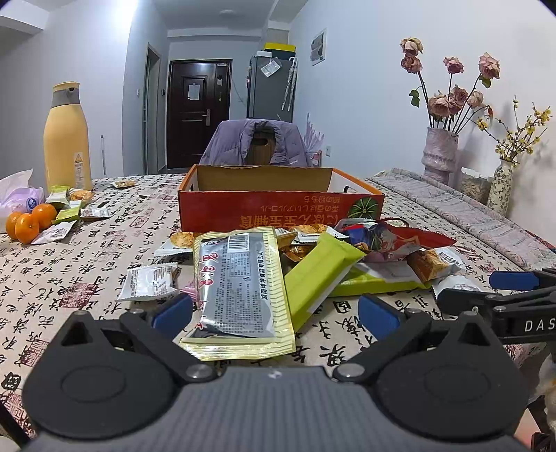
(1) From this vantage point, how far off is the red cardboard box at (278, 205), in centimetres? Number only.
Solution: 37.2
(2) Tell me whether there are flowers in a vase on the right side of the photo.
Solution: Yes, there are.
(3) Depth of the desk at (69, 264) minus depth of the silver-and-yellow packet at (240, 289), in centimetres? Number only.
Solution: 5.1
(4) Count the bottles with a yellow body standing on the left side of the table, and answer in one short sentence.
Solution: There is one yellow bottle on the left side of the table.
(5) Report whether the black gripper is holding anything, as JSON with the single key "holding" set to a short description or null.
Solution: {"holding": null}
(6) I'm wondering how far the desk at (69, 264) is from the yellow bottle at (66, 139). Measure in centimetres. Number only.
Solution: 40.5
